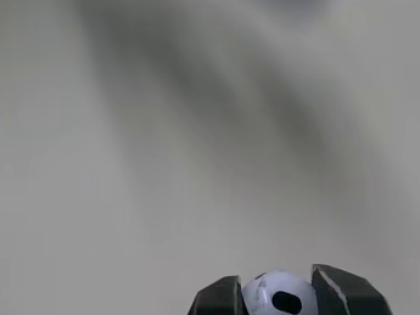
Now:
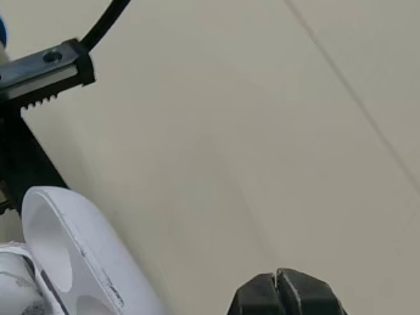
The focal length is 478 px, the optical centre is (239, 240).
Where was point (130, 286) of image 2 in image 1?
moved
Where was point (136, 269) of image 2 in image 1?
moved
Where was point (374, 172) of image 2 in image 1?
out of view
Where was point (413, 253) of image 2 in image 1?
out of view
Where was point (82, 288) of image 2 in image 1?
moved
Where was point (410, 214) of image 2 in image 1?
out of view
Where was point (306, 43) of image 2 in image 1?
out of view
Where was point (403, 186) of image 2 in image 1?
out of view
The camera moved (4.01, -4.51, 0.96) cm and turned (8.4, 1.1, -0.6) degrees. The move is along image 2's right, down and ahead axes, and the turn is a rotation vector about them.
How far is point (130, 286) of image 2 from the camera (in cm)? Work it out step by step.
Match in image 1: it moved, so can't triangulate
Estimated depth ≈ 8.9 cm
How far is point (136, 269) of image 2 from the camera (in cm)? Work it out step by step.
Match in image 1: it moved, so can't triangulate
Estimated depth ≈ 9.4 cm
